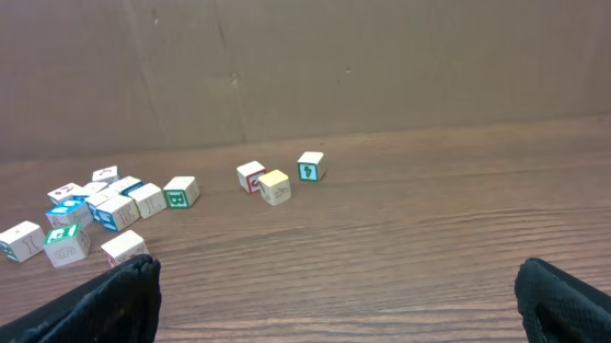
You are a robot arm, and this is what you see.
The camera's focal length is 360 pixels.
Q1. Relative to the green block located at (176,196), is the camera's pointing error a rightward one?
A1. yes

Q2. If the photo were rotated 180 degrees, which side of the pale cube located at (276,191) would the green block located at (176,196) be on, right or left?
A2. right

